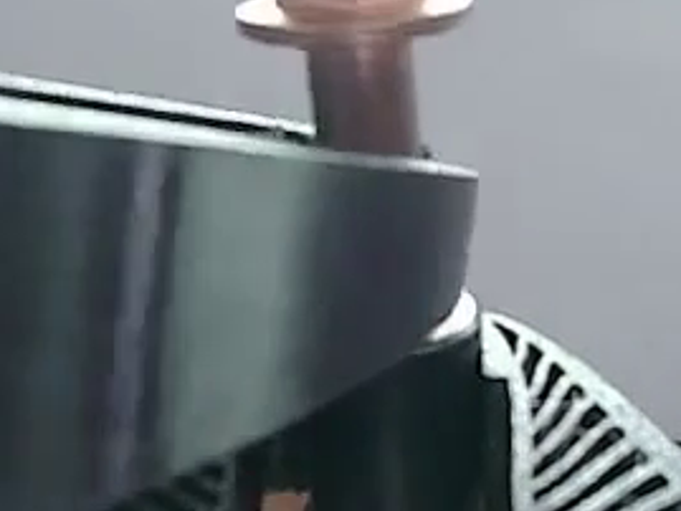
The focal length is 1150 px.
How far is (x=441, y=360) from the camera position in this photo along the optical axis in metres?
0.119

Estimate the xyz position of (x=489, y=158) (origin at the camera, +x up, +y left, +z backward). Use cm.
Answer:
(3.9, -6.1, -46.4)

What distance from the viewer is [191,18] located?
46.8 centimetres

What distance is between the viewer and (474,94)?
0.456 meters

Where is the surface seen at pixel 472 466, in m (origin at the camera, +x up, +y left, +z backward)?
(-0.023, -0.014, -0.125)

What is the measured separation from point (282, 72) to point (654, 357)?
0.195 metres

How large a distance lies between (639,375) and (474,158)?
0.116 m

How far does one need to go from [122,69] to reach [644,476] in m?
0.408

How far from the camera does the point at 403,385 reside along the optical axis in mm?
118

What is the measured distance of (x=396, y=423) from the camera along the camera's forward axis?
12.0cm

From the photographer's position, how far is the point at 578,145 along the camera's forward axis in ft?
1.492

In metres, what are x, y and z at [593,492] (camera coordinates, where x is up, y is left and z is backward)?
(-0.020, -0.022, -0.100)

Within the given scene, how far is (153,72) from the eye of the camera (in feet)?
1.570

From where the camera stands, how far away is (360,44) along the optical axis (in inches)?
4.10

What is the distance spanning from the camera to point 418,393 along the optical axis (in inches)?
4.70
